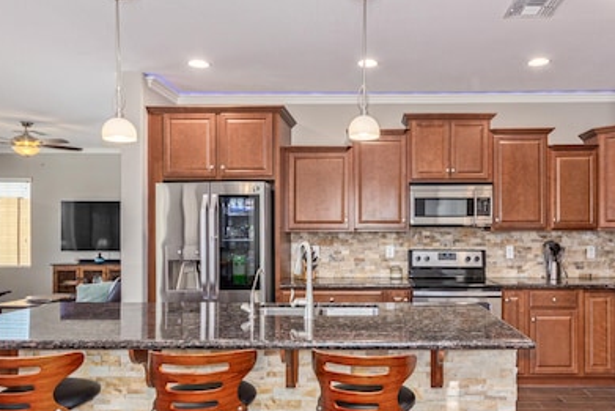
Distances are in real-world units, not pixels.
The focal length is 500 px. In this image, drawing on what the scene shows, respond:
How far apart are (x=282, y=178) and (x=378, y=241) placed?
1.14 m

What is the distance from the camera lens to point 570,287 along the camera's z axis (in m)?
4.14

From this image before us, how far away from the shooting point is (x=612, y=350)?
4.04 metres

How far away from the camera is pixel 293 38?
3589 millimetres

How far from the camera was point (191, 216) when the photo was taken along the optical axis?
4309mm

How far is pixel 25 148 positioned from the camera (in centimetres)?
622

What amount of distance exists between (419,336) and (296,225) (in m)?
2.88

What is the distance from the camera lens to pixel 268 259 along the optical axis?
4423 mm

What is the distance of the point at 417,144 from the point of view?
4.57 metres

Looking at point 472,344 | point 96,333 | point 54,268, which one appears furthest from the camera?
point 54,268

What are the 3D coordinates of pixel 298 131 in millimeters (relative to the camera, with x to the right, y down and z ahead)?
(-75, -738, 5160)

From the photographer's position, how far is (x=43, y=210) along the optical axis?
905cm

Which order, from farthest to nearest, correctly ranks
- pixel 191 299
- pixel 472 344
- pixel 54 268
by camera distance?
pixel 54 268 > pixel 191 299 > pixel 472 344

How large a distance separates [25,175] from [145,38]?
6490mm

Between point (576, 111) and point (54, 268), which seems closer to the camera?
point (576, 111)

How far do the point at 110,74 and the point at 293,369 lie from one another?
3.41 metres

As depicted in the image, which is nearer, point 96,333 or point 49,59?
point 96,333

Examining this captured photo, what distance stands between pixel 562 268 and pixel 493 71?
2024 millimetres

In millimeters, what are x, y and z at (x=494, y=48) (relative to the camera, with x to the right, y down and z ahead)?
(1388, -1159, 3637)

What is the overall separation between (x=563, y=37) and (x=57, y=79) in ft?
14.0

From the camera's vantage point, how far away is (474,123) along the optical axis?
4.51 m

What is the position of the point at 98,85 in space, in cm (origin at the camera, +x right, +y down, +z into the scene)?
(-192, -110, 503)

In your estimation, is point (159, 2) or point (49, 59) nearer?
point (159, 2)
